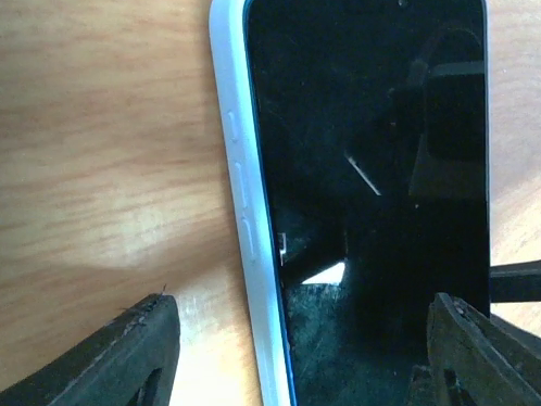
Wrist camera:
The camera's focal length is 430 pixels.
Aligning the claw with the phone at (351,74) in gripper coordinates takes 0.011 m right and 0.047 m up.
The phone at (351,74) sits 0.060 m from the gripper's fingertips.
